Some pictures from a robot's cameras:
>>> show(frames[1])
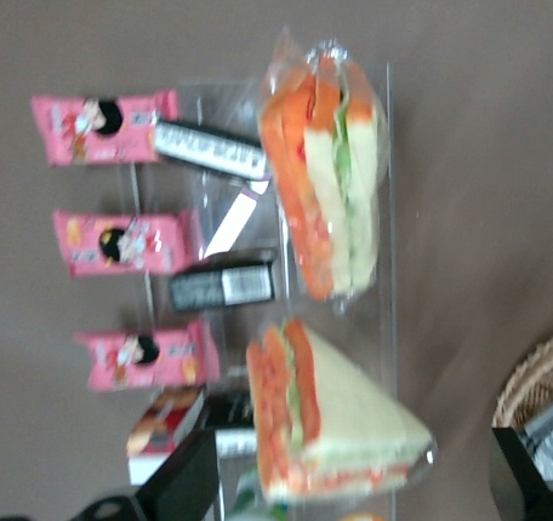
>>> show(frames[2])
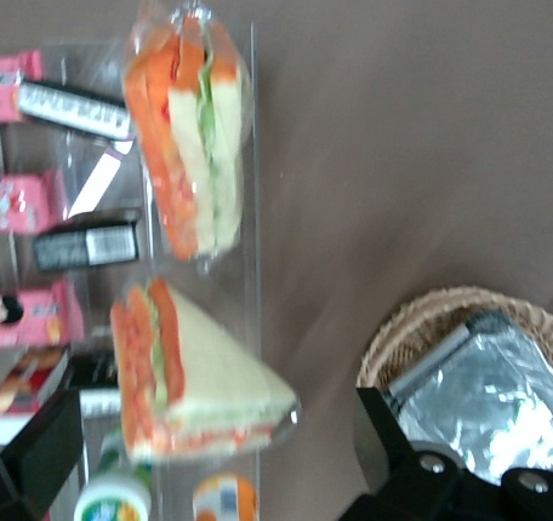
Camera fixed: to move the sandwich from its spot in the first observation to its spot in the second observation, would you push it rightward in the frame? No.
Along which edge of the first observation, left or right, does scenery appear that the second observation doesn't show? Left.
